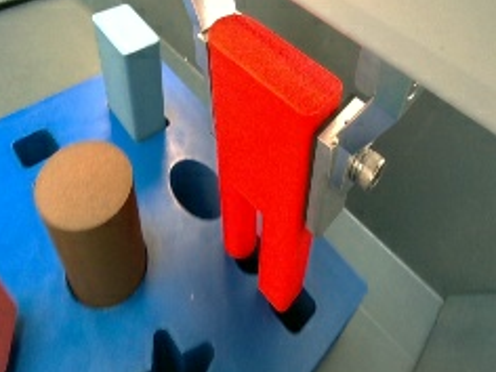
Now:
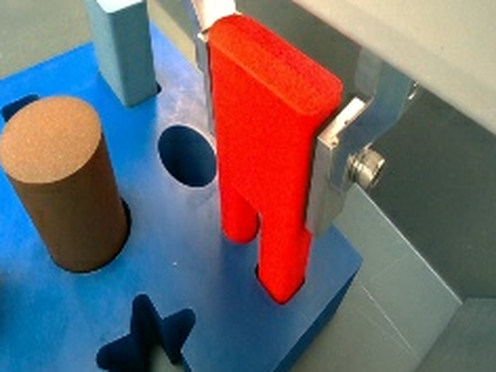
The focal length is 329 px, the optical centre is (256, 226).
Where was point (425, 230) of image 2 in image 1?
[405, 239]
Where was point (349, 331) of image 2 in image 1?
[349, 347]
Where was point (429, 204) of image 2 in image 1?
[408, 215]
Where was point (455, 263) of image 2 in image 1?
[434, 266]
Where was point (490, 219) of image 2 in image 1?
[464, 224]
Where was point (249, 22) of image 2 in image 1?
moved
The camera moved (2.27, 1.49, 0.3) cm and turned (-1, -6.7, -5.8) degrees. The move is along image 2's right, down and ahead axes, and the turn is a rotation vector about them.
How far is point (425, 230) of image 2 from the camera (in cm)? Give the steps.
In image 1: (405, 239)
Lens distortion: small
Without the rotation = (405, 239) rotated by (1, 6.7, 5.8) degrees = (452, 252)
Parallax in x = 452 - 425 = 27 px
Pixels from centre = 452 - 256 = 196 px
Depth = (focal length * move right - pixels from centre * move ahead) / parallax = (329 * 2.27 - 196 * 0.3) / 27 = (746.83 - 58.8) / 27 = 688.03 / 27 = 25.5 cm
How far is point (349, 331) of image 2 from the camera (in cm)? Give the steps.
In image 1: (349, 347)
Lens distortion: small, but non-square pixels can throw off triangulation
Depth by eye: about 22.2 cm
